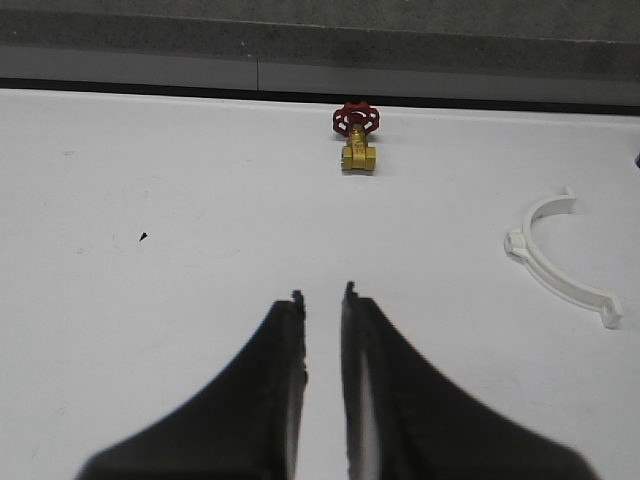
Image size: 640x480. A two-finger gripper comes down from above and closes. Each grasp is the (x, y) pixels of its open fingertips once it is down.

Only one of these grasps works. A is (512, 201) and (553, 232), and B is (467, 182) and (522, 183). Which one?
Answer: A

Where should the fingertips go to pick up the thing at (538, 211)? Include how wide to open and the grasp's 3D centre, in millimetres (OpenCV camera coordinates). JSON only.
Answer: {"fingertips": [[490, 243], [547, 252]], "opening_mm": 50, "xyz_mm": [178, 27, 443]}

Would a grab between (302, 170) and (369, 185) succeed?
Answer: No

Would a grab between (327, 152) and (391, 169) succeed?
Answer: Yes

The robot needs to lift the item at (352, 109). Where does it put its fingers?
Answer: [[322, 132], [381, 140]]

